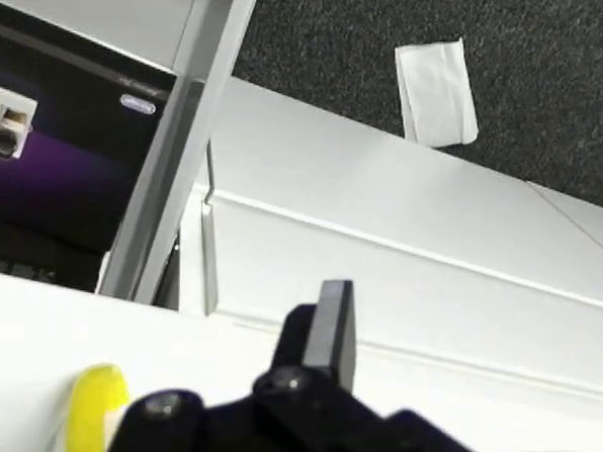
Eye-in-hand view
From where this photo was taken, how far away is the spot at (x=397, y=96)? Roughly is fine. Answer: 127 centimetres
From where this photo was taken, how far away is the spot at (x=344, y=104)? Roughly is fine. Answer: 127 centimetres
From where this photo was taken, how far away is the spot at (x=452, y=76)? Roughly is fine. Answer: 125 centimetres
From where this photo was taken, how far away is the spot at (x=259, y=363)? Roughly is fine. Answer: 39 centimetres
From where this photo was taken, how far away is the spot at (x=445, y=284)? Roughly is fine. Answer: 61 centimetres
